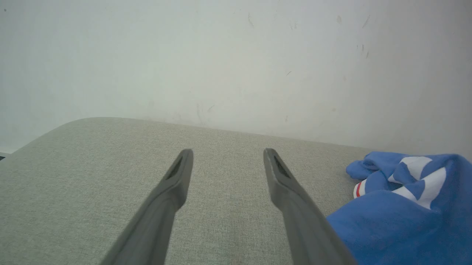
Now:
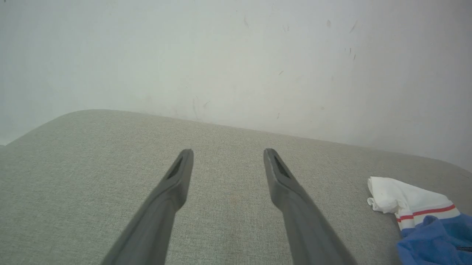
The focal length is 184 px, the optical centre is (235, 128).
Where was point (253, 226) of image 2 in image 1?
[263, 250]
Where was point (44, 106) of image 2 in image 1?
[48, 114]
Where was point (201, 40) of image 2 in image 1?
[204, 42]
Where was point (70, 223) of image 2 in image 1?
[62, 249]
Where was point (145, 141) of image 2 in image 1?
[146, 152]
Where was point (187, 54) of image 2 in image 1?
[189, 57]
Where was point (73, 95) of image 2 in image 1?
[76, 103]
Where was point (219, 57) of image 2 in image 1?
[223, 59]
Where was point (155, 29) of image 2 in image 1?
[156, 32]
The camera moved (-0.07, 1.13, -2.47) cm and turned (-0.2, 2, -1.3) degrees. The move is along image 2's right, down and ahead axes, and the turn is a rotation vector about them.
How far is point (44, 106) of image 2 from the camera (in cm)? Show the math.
Same point in image 1: (48, 114)
Lens distortion: too large to triangulate
Estimated depth ~ 59.5 cm
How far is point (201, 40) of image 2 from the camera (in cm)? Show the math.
Same point in image 1: (204, 42)
Lens distortion: small
With the camera's turn undone = (204, 42) rotated by (0.2, -2, 1.3) degrees = (199, 40)
Parallax in x = 199 - 201 = -2 px, too small to triangulate
Estimated depth ~ 47.8 cm
